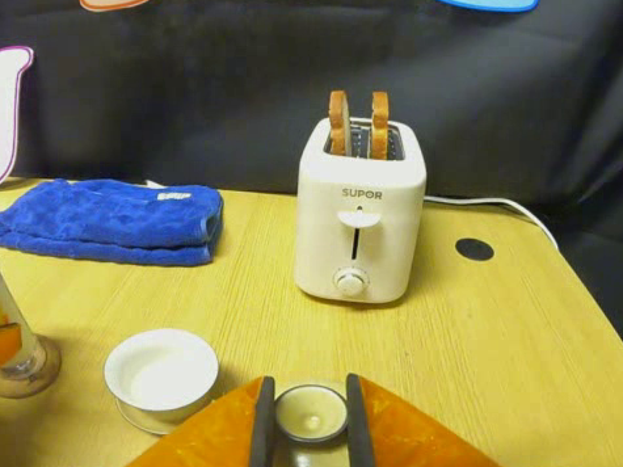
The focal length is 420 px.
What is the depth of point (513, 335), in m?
0.387
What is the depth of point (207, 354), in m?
0.301
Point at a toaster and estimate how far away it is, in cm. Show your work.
Pixel: (358, 190)
Opposite edges: (297, 204), (420, 215)
Size in pixels = sqrt((420 - 297)^2 + (215 - 204)^2) = 123 px
True size: about 11.9 cm
Distance = focal length * true size / size in pixels = 420 * 11.9 / 123 = 40.6 cm
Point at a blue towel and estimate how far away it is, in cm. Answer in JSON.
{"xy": [102, 221], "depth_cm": 53.9}
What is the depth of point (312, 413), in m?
0.127
